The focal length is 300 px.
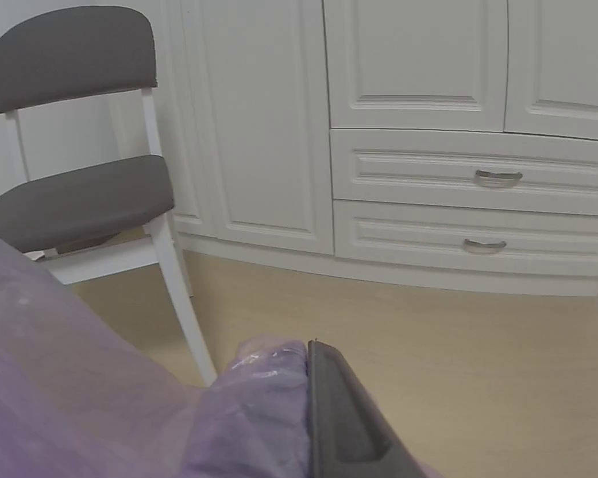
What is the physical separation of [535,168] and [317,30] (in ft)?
1.925

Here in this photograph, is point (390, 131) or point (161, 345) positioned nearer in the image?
point (390, 131)

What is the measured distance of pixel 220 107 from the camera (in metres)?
0.741

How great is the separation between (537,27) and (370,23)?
36.0cm

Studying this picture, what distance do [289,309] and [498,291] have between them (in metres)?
0.583

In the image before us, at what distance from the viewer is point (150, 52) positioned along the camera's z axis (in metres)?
0.537

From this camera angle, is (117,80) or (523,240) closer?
(117,80)

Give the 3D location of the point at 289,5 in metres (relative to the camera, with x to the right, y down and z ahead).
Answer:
(-0.022, -0.527, 0.549)

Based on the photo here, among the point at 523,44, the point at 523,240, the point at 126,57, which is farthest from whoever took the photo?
the point at 523,240

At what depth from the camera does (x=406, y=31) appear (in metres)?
0.506

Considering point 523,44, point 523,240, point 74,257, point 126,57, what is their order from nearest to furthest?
point 74,257
point 523,44
point 126,57
point 523,240

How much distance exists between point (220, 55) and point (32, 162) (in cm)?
80.6

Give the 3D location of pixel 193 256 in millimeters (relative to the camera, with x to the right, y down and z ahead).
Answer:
(-385, 69, 1068)

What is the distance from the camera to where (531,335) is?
60.3cm

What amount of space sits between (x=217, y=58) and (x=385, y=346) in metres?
0.825

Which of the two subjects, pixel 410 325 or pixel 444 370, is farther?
pixel 410 325

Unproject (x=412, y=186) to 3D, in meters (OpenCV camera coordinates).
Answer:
(0.269, -0.119, 0.671)

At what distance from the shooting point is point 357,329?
0.721 meters

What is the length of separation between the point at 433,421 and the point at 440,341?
207 millimetres

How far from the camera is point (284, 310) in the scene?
802mm

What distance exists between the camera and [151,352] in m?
0.682

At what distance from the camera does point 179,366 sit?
64.5 centimetres

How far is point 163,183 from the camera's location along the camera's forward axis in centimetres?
42.0
